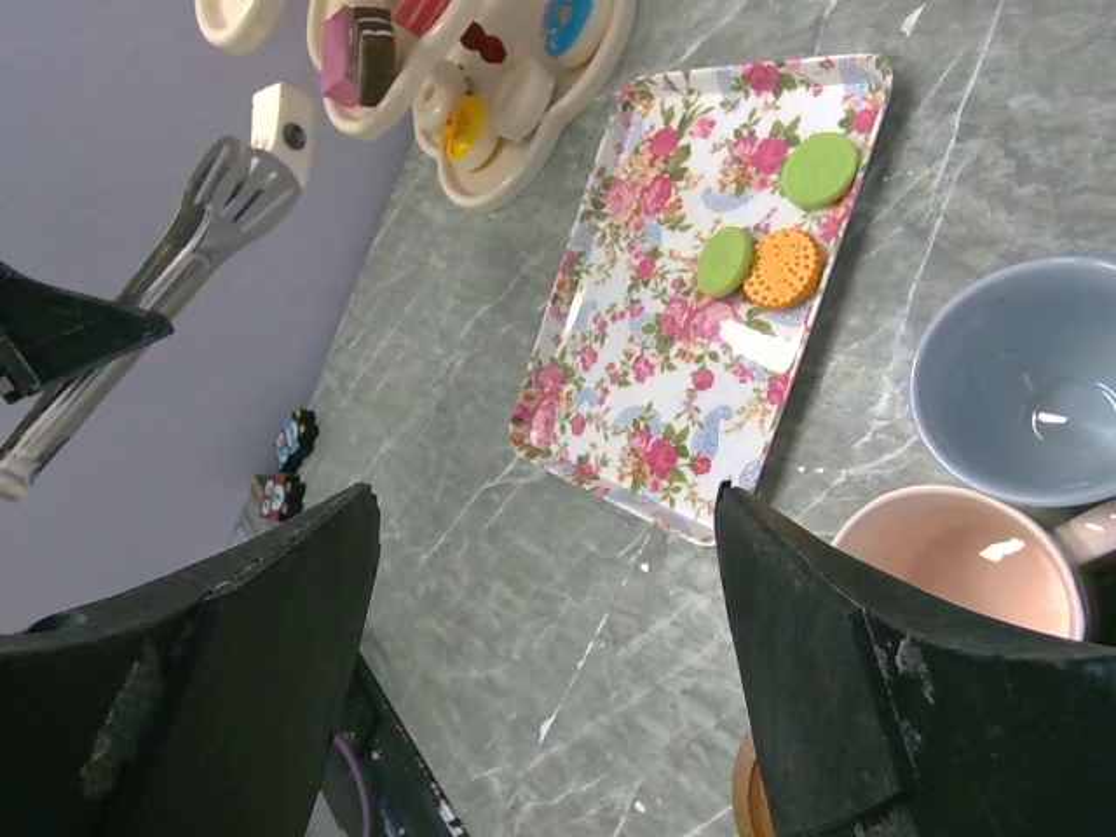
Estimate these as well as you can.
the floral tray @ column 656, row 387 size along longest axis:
297 mm
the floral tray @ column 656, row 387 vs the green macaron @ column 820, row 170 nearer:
the green macaron
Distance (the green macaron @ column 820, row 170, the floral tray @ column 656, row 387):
164 mm
